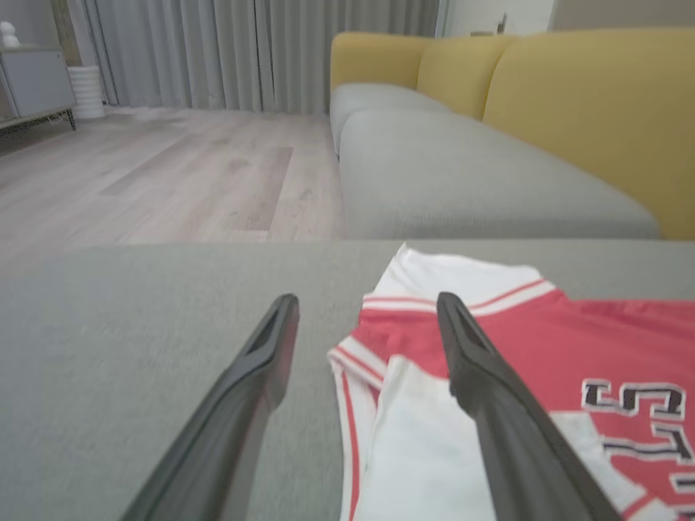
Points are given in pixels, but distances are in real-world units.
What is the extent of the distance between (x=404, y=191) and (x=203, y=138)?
2117 millimetres

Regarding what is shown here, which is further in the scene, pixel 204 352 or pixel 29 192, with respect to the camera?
pixel 29 192

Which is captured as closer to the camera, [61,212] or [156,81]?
[61,212]

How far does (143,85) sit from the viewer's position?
10.594 ft

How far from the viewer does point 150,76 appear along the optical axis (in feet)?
10.506

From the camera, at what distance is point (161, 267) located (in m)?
0.350

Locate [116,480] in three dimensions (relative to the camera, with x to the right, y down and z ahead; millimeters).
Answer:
(-113, 107, 168)

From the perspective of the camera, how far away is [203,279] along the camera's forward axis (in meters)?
0.327

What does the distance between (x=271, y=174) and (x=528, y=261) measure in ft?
5.197

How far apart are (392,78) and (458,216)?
91.33 inches

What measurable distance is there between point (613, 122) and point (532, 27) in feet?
3.978

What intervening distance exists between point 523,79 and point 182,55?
3.026 m

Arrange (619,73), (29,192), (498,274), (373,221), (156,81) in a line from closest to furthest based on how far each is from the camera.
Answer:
(498,274) → (373,221) → (619,73) → (29,192) → (156,81)

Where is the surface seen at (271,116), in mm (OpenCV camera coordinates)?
(-653, -1253, 3151)

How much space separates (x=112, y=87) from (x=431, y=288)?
12.905 feet

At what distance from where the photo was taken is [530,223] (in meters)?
0.593

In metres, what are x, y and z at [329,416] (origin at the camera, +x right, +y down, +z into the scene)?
(-0.011, 0.089, 0.199)

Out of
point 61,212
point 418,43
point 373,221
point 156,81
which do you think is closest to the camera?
point 373,221

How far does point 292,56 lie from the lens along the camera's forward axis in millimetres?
3210

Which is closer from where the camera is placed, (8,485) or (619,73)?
(8,485)

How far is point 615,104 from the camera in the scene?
31.94 inches

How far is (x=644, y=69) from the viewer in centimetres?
74.2

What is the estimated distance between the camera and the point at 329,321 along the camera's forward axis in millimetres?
269
